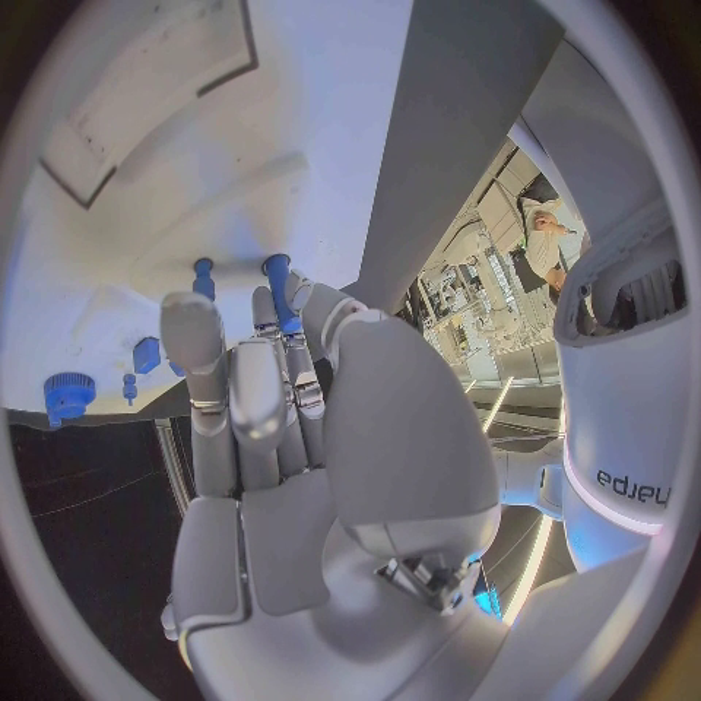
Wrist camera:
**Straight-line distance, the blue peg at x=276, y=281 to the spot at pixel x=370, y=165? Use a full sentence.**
The real-world distance between the blue peg at x=276, y=281 and the spot at pixel x=370, y=165 is approximately 3.4 inches.

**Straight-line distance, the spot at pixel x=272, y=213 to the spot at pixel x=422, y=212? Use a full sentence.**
The real-world distance between the spot at pixel x=272, y=213 and the spot at pixel x=422, y=212 is approximately 6.1 inches.

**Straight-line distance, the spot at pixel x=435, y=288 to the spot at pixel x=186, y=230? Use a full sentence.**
The real-world distance between the spot at pixel x=435, y=288 and the spot at pixel x=186, y=230 is approximately 157.4 inches.

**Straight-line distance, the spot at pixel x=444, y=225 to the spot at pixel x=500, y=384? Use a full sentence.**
The real-world distance between the spot at pixel x=444, y=225 and the spot at pixel x=500, y=384 is approximately 171.9 inches.

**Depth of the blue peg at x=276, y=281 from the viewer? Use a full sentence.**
The camera sees the blue peg at x=276, y=281 at a depth of 5.0 inches.

